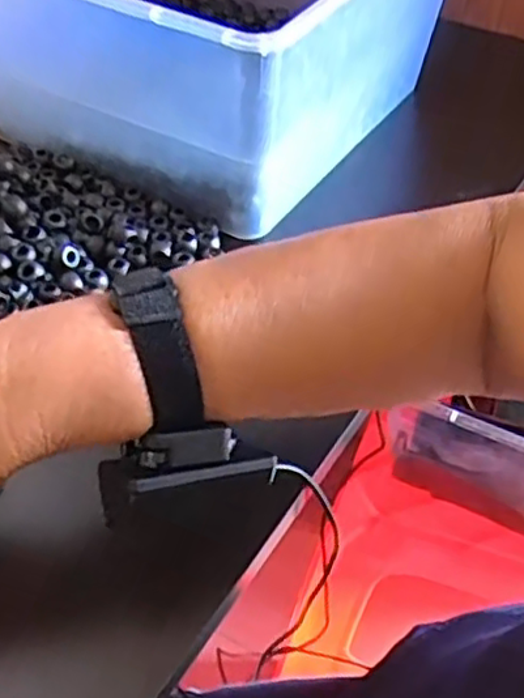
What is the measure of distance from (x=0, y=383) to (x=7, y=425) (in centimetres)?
1.6

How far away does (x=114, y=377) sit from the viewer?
28.8 cm

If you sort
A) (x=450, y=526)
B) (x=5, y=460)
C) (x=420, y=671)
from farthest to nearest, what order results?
(x=450, y=526) > (x=420, y=671) > (x=5, y=460)

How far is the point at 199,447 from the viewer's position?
12.10 inches

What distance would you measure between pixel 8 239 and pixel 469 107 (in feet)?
1.61

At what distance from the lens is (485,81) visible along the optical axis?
2.432 ft

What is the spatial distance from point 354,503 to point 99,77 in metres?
0.45

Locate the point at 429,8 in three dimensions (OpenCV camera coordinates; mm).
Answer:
(123, -250, 592)

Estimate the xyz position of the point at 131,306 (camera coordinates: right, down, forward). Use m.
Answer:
(-0.050, -0.016, 0.300)

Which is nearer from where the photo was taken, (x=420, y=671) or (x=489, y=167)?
(x=420, y=671)

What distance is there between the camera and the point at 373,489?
0.73m

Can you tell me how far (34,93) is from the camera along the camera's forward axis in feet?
1.70

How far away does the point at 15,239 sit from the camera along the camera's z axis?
47.3 centimetres

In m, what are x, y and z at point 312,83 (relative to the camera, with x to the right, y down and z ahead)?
(0.030, -0.156, 0.469)

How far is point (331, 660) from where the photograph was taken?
2.808ft

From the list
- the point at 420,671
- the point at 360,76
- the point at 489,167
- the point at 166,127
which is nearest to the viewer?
the point at 420,671

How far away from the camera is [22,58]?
1.635ft

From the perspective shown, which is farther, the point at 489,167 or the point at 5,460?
the point at 489,167

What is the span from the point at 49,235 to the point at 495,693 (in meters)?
0.35

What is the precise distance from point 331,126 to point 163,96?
4.84 inches

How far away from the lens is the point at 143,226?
1.624 ft

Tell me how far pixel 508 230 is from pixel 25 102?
36.2cm
